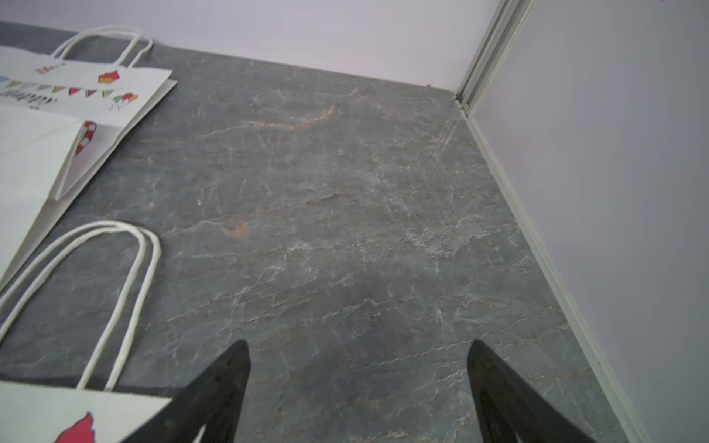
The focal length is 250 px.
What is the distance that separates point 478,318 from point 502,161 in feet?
0.82

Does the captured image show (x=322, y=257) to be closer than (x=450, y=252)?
Yes

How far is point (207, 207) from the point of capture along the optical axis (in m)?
0.23

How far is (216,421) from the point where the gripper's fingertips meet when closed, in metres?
0.05

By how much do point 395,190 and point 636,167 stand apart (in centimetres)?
22.4

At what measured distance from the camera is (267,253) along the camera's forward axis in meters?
0.22

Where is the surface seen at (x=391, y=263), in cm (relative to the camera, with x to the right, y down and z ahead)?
(3.4, 4.2, 23.6)

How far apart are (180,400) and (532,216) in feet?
1.23

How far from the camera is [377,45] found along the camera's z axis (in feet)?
1.31

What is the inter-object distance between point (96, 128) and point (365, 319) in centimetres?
31.7

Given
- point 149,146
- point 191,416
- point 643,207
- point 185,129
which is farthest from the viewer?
point 185,129

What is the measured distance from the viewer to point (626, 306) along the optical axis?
0.23 meters

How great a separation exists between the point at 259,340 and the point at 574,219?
0.34 meters

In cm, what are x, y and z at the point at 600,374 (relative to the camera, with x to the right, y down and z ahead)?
(21.0, 12.8, 21.3)

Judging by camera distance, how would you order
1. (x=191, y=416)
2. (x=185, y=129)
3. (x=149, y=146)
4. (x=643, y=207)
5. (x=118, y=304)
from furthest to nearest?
1. (x=185, y=129)
2. (x=149, y=146)
3. (x=643, y=207)
4. (x=118, y=304)
5. (x=191, y=416)

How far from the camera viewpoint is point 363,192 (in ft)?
0.92

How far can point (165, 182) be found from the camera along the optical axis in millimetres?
242

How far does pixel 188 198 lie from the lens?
236 millimetres

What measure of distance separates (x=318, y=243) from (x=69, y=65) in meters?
0.38

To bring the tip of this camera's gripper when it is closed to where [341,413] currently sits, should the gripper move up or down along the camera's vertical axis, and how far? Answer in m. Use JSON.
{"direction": "down", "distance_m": 0.072}

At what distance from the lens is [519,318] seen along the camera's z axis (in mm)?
228

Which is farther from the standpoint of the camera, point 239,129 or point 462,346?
point 239,129

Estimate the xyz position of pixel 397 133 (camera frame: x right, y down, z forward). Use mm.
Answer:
(59, -109, 357)

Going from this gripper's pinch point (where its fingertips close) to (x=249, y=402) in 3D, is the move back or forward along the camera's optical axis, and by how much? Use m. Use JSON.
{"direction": "forward", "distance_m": 0.064}

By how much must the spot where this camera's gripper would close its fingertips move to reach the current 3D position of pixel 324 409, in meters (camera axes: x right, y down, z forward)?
(-0.022, 0.069, 0.069)

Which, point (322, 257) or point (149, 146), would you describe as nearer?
point (322, 257)

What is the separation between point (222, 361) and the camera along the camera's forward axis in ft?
0.26
